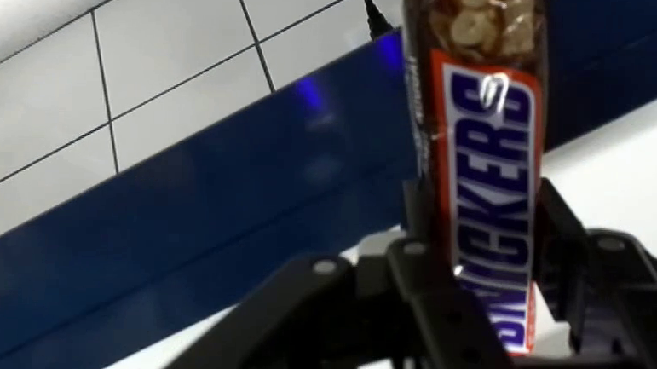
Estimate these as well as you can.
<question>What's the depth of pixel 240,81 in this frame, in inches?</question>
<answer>28.1 in.</answer>
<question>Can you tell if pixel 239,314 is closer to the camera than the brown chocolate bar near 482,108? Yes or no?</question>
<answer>Yes.</answer>
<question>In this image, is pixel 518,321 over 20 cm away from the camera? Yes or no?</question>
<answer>No.</answer>
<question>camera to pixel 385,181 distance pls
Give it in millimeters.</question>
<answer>204 mm.</answer>
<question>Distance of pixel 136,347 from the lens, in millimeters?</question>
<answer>213 mm.</answer>
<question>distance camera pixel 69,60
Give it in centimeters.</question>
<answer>84.1 cm.</answer>
